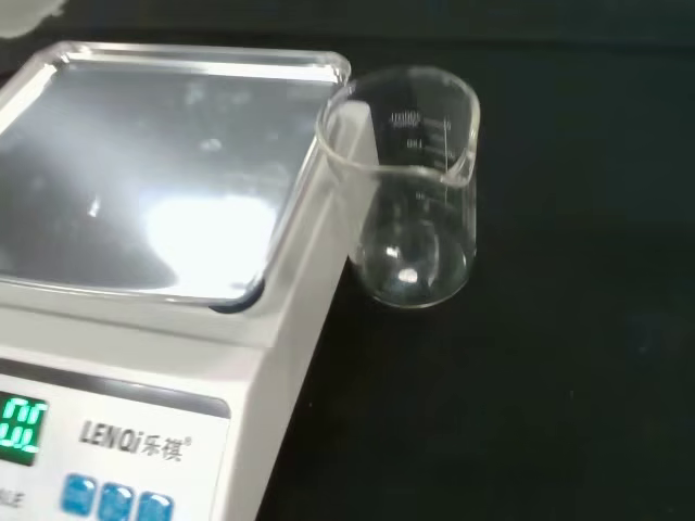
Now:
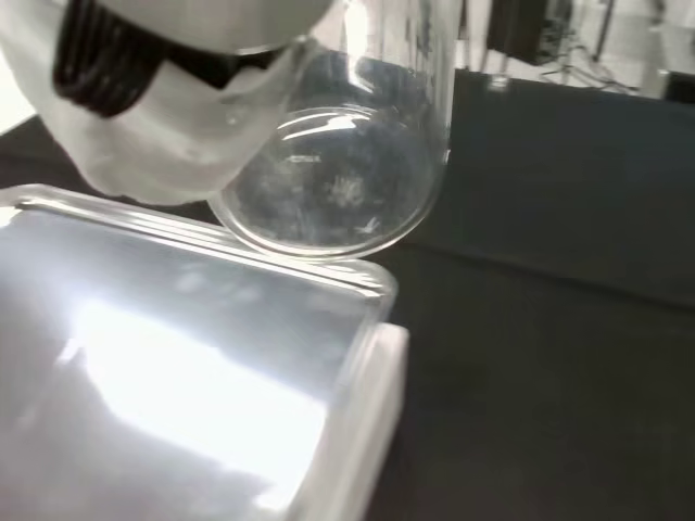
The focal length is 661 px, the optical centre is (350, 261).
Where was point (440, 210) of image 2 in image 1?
[419, 2]
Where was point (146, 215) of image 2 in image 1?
[153, 51]
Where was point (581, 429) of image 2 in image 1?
[537, 165]
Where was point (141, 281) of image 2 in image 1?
[161, 103]
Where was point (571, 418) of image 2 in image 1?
[529, 158]
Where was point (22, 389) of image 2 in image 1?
[94, 189]
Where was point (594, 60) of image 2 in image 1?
out of view
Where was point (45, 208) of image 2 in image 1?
[76, 61]
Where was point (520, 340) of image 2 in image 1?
[490, 104]
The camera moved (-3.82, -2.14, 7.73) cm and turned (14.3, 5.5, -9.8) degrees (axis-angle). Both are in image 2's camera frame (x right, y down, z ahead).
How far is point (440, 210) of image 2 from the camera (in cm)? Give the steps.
In image 1: (419, 2)
Lens distortion: small
Corrected for the turn = (419, 2) rotated by (-14.3, -5.5, 9.8) degrees = (380, 188)
Parallax in x = 380 - 440 = -60 px
Pixels from centre = 380 - 350 = 30 px
Depth = (focal length * move right - pixels from centre * move ahead) / parallax = (661 * (-3.82) - 30 * 7.73) / (-60) = (-2525.02 - 231.9) / (-60) = -2756.92 / (-60) = 45.9 cm
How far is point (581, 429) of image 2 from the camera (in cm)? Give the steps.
In image 1: (537, 165)
Lens distortion: small
Corrected for the turn = (537, 165) rotated by (-14.3, -5.5, 9.8) degrees = (469, 358)
Parallax in x = 469 - 581 = -112 px
Pixels from centre = 469 - 350 = 119 px
Depth = (focal length * move right - pixels from centre * move ahead) / parallax = (661 * (-3.82) - 119 * 7.73) / (-112) = (-2525.02 - 919.87) / (-112) = -3444.89 / (-112) = 30.8 cm
